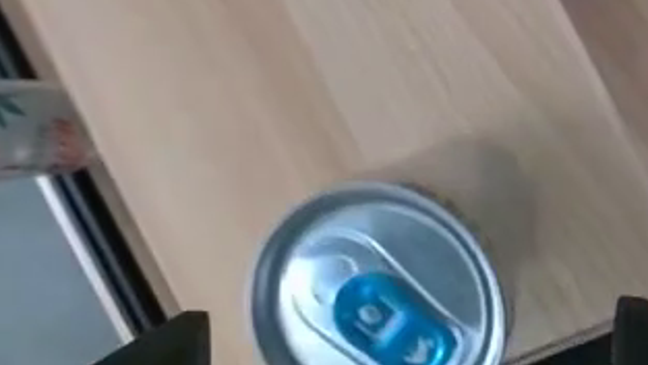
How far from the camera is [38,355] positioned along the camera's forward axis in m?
1.58

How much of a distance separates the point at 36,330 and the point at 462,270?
160.0cm

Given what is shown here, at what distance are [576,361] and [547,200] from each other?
0.06 m

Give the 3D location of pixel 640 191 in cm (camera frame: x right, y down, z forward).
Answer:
(11.1, 0.3, 23.5)

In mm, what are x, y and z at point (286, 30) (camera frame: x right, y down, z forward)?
(-15, -60, 270)

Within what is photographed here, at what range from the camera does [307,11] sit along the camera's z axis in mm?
266

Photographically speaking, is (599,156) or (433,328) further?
(599,156)

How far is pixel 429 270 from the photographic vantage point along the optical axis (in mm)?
184

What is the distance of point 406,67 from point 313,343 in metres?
0.12

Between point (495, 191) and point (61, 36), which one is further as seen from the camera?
point (61, 36)

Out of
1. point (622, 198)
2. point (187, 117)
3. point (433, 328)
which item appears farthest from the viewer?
point (187, 117)

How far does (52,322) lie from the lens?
1.55 meters

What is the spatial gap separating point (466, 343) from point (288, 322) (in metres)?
0.05

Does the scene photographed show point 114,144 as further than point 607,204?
Yes

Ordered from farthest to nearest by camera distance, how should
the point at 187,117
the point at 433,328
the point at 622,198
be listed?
the point at 187,117 > the point at 622,198 > the point at 433,328

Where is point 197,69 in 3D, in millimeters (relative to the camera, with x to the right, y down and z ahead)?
(-53, -47, 284)

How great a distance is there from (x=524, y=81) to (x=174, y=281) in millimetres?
169

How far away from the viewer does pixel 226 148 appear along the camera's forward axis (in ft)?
0.93

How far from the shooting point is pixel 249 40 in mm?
275

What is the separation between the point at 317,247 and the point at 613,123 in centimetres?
11.9

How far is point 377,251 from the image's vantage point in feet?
0.62

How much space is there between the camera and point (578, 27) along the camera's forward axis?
1.219 ft

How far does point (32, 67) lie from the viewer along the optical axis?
480 mm
